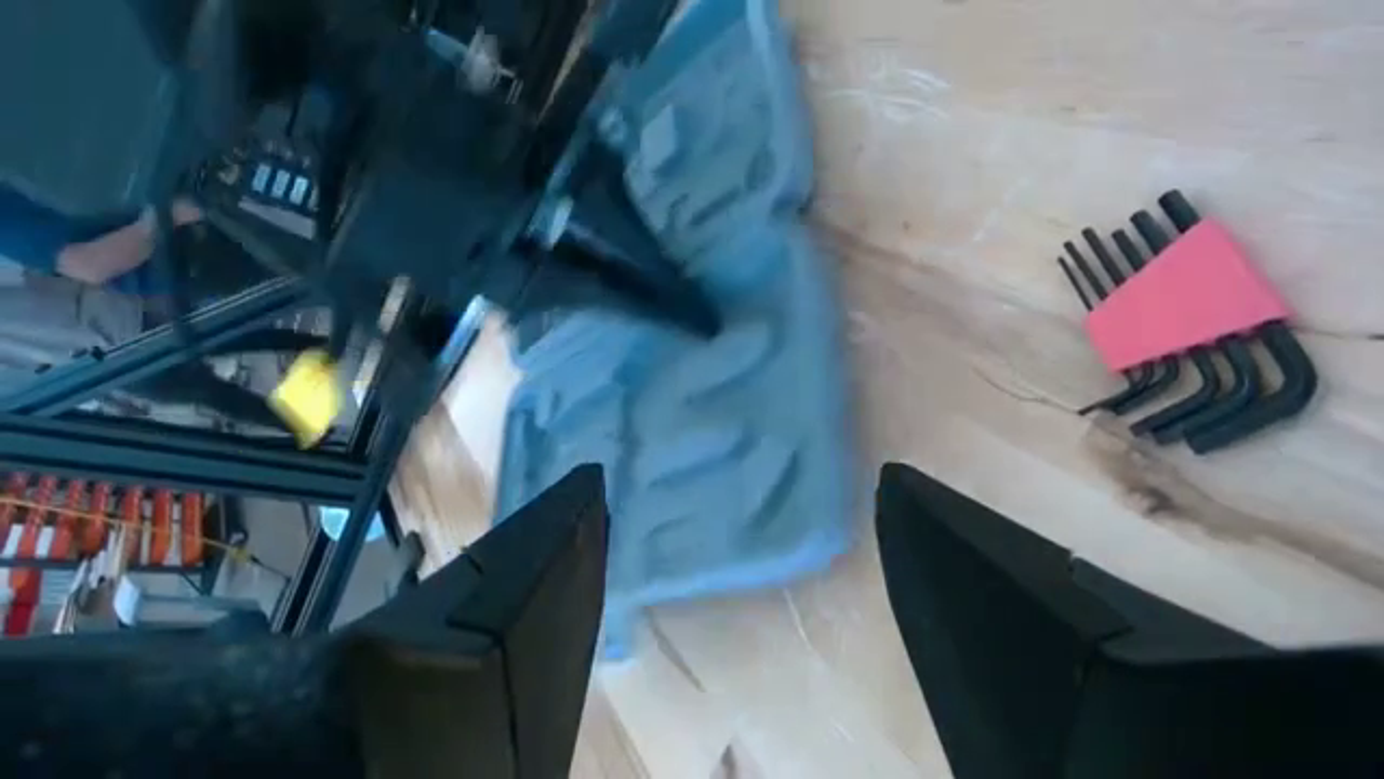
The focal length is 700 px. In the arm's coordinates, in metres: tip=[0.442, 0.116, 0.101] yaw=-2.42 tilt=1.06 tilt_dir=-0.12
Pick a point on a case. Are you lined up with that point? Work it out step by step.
Case: at (693, 371)
Going straight down, the gripper lands at: (1067, 557)
Error right in the picture: about -0.130 m
Error up in the picture: about 0.087 m
Picture right, in the arm's axes = (cos(yaw), sin(yaw)) = (cos(-2.42), sin(-2.42)) = (-0.751, -0.661)
Picture up, in the arm's axes = (-sin(yaw), cos(yaw)) = (0.661, -0.751)
Move = error right * picture right + error up * picture up = -0.130 * (-0.751, -0.661) + 0.087 * (0.661, -0.751) = (0.155, 0.021) m
Target = tip + move = (0.442, 0.116) + (0.155, 0.021) = (0.597, 0.137) m
Length of the move = sqrt(0.155^2 + 0.021^2) = 0.156 m
Lined up (within 0.02 m)? 0.156 >= 0.02, so no
